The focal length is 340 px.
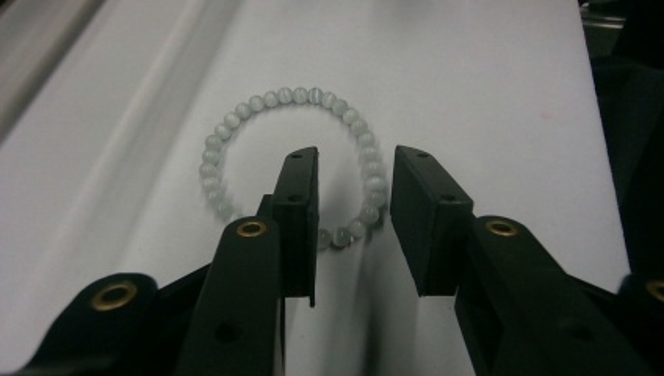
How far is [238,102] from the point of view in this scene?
5.33 inches

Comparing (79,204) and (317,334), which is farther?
(79,204)

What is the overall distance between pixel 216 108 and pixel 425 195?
95 millimetres

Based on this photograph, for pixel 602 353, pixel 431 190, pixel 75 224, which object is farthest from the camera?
pixel 75 224

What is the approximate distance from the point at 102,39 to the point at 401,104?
143 millimetres

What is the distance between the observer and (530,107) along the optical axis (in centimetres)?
12.3

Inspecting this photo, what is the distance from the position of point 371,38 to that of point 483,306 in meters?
0.118

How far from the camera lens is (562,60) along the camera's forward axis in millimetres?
131

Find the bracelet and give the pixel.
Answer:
(267, 99)

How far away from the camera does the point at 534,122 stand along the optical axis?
0.120 m

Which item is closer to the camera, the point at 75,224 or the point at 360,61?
the point at 75,224

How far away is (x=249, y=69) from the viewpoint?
0.143m

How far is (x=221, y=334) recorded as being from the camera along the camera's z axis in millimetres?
51

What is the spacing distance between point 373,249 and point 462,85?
0.073 m

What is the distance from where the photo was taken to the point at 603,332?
48 millimetres

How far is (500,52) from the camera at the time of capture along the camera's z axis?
135mm

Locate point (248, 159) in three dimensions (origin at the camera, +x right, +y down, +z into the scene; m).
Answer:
(-0.030, -0.011, 0.123)

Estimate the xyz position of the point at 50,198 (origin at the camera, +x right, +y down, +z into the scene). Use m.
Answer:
(-0.102, 0.004, 0.123)
